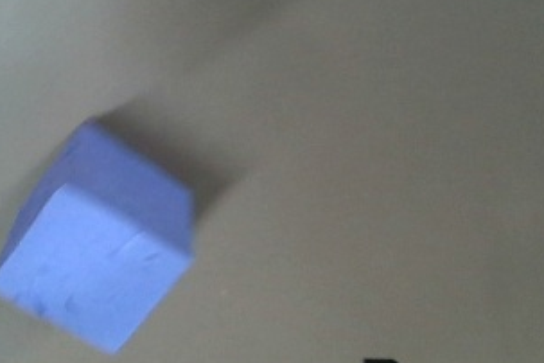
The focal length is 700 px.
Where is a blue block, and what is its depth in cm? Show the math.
Location: (97, 248)
Edges: (47, 319), (154, 166)
Apparent span = √((154 - 47)² + (319 - 166)²) = 187 px
True span ≈ 8.0 cm
Distance = focal length × true span / apparent span = 700 × 8.0 / 187 = 29.9 cm
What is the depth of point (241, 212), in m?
0.34
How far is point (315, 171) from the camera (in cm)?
32.7
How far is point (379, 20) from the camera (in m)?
0.30
